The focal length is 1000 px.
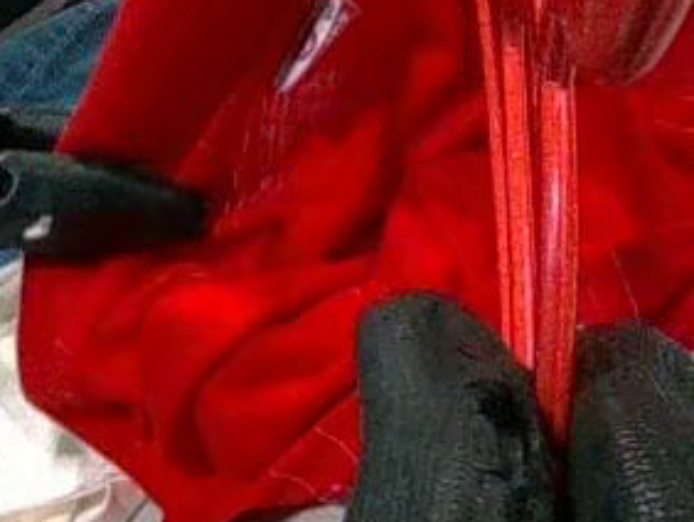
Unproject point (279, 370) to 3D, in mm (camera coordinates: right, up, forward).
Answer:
(-16, -26, 234)

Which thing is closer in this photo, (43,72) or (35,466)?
(35,466)

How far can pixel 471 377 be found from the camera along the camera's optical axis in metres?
0.076

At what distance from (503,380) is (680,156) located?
15.2cm

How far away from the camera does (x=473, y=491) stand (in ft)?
0.209

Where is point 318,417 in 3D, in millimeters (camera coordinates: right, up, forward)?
(-7, -37, 233)

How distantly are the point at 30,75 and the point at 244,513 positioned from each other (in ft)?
1.306

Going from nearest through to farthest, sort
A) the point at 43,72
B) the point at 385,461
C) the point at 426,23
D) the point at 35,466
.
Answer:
the point at 385,461 → the point at 426,23 → the point at 35,466 → the point at 43,72

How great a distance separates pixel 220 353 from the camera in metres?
0.233

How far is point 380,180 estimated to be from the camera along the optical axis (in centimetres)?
23.9

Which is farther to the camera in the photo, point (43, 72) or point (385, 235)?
point (43, 72)

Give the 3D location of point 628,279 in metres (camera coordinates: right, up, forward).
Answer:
(0.063, -0.004, 0.218)

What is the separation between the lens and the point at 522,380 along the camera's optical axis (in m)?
0.079

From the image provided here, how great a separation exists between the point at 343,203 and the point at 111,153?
5.6 cm

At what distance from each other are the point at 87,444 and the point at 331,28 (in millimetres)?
129

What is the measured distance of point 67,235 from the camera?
0.248 meters

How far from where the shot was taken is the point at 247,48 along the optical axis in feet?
0.718

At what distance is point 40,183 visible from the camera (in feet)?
0.792

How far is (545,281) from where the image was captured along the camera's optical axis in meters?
0.091

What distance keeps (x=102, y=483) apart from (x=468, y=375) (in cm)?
22.6

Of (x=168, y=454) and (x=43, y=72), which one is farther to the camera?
(x=43, y=72)

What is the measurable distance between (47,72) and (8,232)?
0.353 metres

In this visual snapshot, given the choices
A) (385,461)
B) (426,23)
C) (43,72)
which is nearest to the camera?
(385,461)
